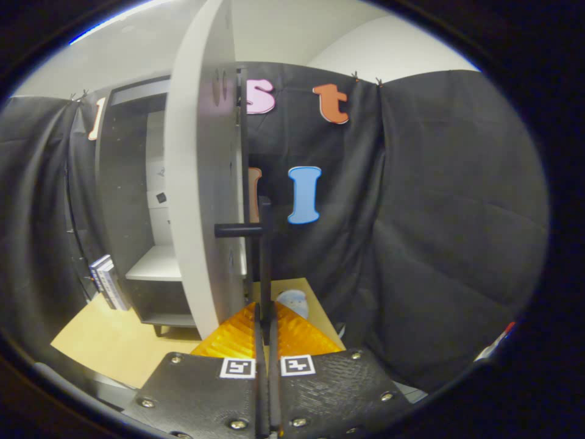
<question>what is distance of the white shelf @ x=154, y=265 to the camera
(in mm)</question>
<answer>About 448 millimeters.</answer>
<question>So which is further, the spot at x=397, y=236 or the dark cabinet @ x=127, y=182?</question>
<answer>The spot at x=397, y=236.</answer>
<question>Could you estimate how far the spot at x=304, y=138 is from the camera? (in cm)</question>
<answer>About 81.6 centimeters.</answer>
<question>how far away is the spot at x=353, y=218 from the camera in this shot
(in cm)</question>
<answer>About 102.2 centimeters.</answer>
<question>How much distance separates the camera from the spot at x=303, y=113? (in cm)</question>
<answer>About 78.1 centimeters.</answer>
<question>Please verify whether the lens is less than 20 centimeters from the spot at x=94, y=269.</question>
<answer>No.</answer>
